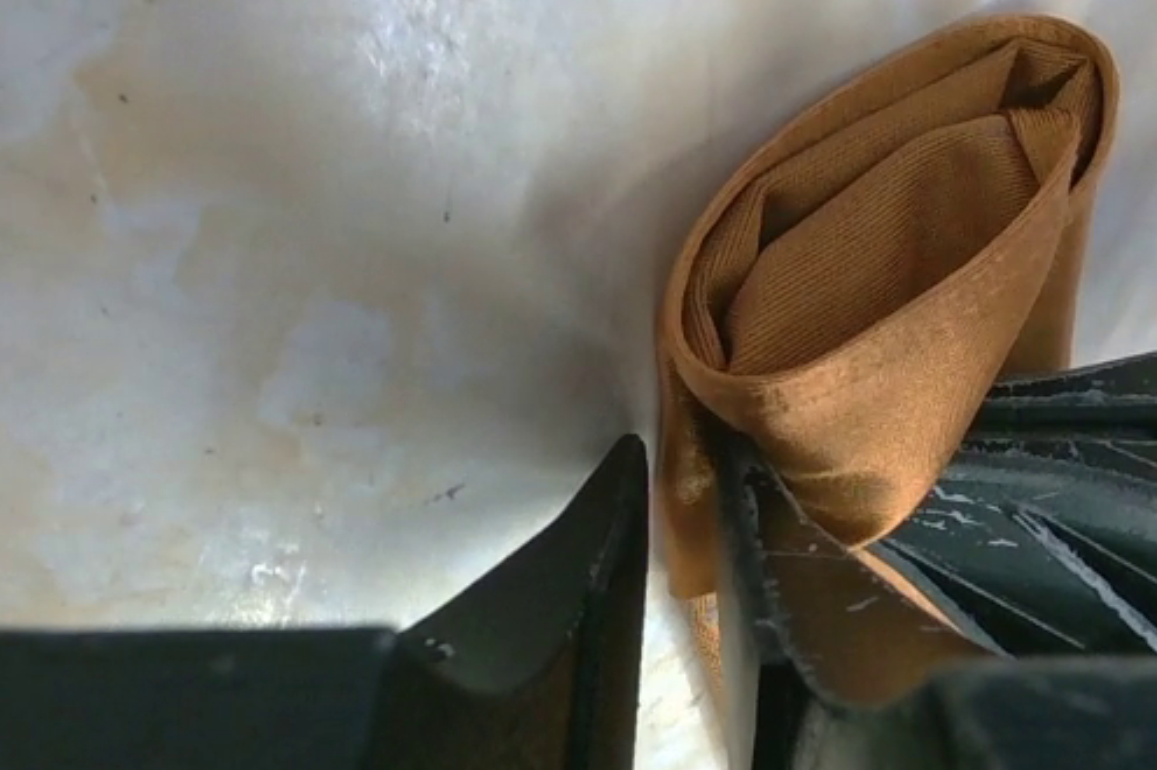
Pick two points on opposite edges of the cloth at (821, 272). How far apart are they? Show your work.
Real size ≈ 4.6 cm
Edges: (732, 178), (966, 423)
Size in pixels = √((966 − 732)² + (423 − 178)²) = 339 px
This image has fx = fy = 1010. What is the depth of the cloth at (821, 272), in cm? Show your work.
Depth = focal length × real size / size in pixels = 1010 × 4.6 / 339 = 13.7 cm
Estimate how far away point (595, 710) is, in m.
0.073
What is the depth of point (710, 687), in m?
0.201
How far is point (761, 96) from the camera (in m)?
0.131
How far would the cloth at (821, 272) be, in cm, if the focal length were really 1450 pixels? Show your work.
Depth = focal length × real size / size in pixels = 1450 × 4.6 / 339 = 19.7 cm
